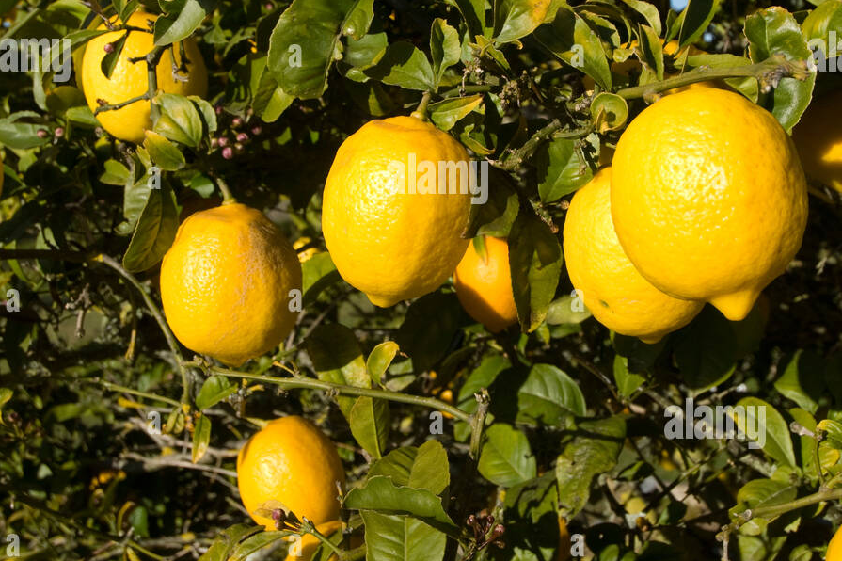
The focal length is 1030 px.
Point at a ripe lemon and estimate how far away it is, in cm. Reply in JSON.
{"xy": [709, 199], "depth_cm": 35.8}
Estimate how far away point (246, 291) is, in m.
0.470
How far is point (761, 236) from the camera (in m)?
0.360
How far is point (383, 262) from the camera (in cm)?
40.8
